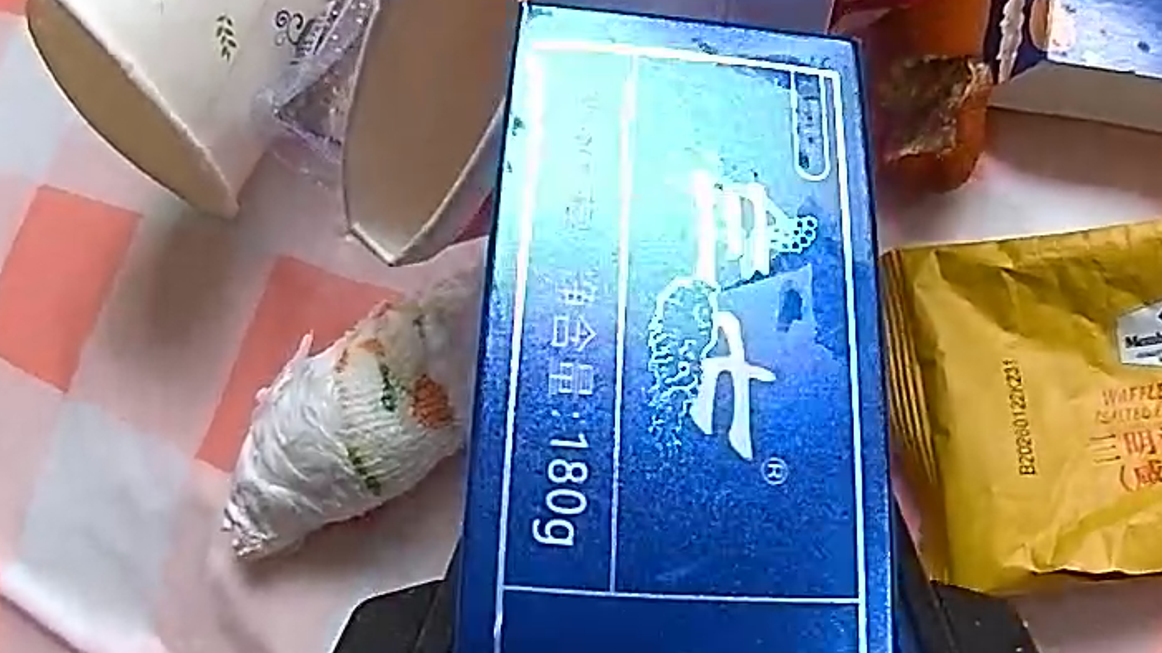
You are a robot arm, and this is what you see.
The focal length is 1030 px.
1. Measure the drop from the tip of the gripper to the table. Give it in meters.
0.071 m
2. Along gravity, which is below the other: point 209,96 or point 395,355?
Point 395,355
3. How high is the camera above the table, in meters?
0.202 m
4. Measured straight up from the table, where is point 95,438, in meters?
0.000 m
